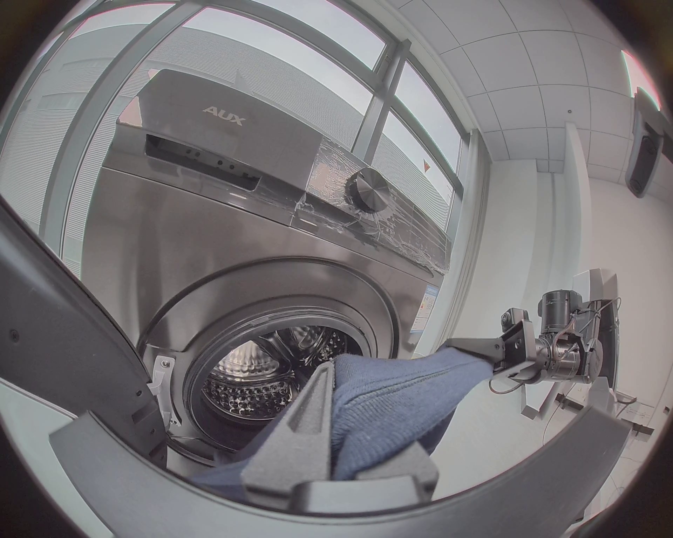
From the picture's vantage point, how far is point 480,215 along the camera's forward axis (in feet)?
6.11

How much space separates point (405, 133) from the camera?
1214mm

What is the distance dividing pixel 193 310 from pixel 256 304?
0.07 metres

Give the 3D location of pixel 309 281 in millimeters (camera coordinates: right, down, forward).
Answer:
(-33, 16, 227)

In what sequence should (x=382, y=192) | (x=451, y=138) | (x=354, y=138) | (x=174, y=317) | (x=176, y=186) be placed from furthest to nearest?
(x=451, y=138) > (x=354, y=138) > (x=382, y=192) > (x=174, y=317) > (x=176, y=186)

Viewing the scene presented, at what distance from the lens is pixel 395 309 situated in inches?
12.51

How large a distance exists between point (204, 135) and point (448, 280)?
207.9cm

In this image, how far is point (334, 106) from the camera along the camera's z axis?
93.8 cm

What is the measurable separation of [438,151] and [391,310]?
1.88 metres

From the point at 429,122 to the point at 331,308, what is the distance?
6.867ft

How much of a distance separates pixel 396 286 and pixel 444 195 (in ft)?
6.76

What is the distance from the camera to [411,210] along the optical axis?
0.29 meters

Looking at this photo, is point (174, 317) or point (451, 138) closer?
point (174, 317)

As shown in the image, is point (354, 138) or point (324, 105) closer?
point (324, 105)

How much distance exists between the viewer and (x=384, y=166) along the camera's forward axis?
1169mm

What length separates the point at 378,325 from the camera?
12.44 inches

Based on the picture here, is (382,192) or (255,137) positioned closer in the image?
(255,137)

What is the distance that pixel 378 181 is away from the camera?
0.732 ft

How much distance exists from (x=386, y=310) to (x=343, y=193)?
0.21 m

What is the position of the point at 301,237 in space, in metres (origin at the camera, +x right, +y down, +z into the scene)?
(-0.038, -0.035, 0.199)

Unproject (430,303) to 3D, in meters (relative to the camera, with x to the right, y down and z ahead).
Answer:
(0.218, 0.079, 0.388)

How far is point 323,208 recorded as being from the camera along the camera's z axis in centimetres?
20.0

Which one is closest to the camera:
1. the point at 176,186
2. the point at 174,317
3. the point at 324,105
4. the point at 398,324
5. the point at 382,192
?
the point at 176,186
